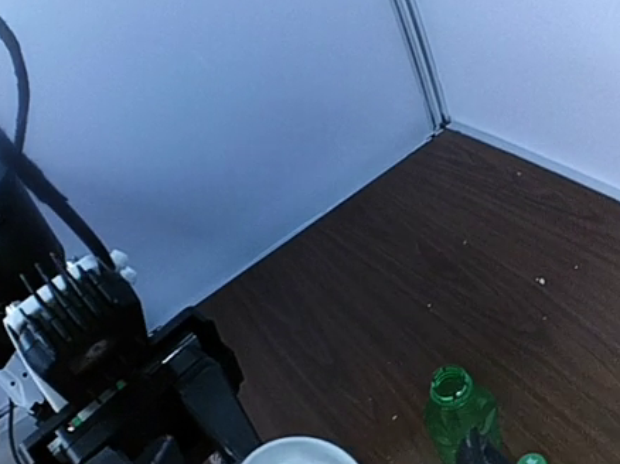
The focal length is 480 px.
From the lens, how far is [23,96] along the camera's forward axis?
1.788ft

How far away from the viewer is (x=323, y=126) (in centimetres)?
79.3

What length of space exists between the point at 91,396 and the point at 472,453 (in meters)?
0.13

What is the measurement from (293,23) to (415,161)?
309 mm

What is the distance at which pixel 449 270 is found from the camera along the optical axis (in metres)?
0.60

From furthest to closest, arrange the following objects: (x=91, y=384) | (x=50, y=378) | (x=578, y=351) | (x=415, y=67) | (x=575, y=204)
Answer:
(x=415, y=67) → (x=575, y=204) → (x=578, y=351) → (x=91, y=384) → (x=50, y=378)

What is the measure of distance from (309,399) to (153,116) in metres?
0.44

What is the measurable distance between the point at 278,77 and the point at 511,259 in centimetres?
43.5

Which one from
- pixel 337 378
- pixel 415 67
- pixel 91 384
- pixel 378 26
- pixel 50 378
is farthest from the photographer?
pixel 415 67

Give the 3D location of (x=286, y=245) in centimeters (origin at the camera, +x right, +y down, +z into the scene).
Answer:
(-3.7, 2.1, 77.0)

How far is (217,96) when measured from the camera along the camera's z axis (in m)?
0.68

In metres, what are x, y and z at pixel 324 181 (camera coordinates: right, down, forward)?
(0.026, -0.088, 0.836)

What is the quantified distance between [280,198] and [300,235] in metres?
0.08

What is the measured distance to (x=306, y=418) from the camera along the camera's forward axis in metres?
0.53

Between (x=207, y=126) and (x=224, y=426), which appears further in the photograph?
(x=207, y=126)

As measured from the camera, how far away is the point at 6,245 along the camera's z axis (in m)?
0.18

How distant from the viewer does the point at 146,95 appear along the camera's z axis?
2.064 ft

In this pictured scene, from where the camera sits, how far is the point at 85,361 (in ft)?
0.42

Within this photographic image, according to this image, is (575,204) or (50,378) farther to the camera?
(575,204)

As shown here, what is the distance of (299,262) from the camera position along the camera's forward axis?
727 millimetres

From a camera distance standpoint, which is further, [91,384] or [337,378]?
[337,378]

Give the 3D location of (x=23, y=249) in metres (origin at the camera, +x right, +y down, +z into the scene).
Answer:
(-0.124, 0.009, 0.183)

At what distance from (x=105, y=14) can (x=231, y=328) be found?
0.47 meters
